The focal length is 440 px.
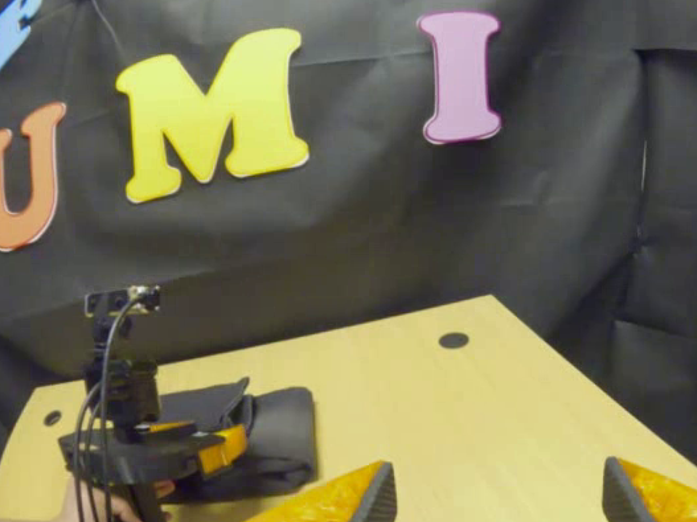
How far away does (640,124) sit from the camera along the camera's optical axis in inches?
31.92

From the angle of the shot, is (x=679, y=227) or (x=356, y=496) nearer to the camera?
(x=356, y=496)

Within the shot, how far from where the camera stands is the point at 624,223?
0.90 m

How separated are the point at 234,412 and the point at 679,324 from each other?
1.04 metres

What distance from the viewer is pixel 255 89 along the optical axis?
2.438 ft

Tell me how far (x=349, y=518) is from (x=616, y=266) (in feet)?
3.58

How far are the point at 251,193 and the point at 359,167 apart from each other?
0.711 ft

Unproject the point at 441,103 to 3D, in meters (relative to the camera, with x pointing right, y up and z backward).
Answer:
(0.165, 0.367, -0.796)

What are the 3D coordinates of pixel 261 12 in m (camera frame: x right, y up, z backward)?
(-0.229, 0.552, -0.700)

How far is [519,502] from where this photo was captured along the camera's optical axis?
370mm

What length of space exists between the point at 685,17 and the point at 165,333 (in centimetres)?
137.7

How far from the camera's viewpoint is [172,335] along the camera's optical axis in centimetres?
86.3

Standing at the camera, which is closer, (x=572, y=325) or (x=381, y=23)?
(x=381, y=23)

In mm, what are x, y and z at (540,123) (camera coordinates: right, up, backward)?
(404, 365, -836)

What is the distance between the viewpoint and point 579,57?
2.548 feet

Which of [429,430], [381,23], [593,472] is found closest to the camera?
[593,472]

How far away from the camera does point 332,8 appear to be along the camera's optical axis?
0.71 metres

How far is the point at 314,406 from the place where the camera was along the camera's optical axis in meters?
0.62

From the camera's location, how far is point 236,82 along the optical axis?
28.90 inches

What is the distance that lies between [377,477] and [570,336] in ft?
3.49

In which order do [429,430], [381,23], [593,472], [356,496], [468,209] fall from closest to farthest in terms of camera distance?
[356,496] < [593,472] < [429,430] < [381,23] < [468,209]

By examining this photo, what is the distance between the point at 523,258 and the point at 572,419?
1.775ft

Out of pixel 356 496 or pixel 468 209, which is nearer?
pixel 356 496
